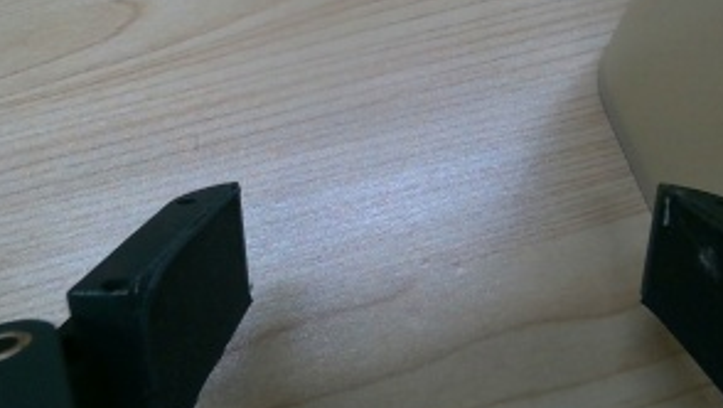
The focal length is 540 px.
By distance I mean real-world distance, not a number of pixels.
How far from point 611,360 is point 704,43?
65mm

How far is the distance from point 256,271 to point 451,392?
4.8 centimetres

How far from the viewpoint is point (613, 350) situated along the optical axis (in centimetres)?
11.1

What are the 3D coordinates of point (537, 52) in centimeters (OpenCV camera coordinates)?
(4.8, -4.1, 14.0)

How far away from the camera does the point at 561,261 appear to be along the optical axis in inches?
4.64

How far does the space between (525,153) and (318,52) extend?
6.0cm

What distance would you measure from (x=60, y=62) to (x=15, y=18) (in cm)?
2.1

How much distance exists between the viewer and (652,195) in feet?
0.390

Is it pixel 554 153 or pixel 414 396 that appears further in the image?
pixel 554 153

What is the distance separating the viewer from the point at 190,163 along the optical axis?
0.422 feet

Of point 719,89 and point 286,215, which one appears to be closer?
point 719,89

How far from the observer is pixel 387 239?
0.121m

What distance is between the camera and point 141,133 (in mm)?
132

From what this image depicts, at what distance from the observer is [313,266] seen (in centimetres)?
11.9

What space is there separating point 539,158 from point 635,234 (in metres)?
0.028

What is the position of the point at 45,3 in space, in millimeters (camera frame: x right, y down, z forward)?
(-85, -54, 147)

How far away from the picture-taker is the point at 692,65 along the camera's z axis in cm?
9.7

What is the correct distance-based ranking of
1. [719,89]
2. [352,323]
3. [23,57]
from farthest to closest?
[23,57], [352,323], [719,89]

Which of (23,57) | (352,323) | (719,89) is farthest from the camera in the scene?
(23,57)

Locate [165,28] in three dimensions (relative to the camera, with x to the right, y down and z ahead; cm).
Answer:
(-5.2, -4.7, 14.4)

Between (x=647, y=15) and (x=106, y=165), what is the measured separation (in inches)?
4.93

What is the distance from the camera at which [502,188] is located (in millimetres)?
125
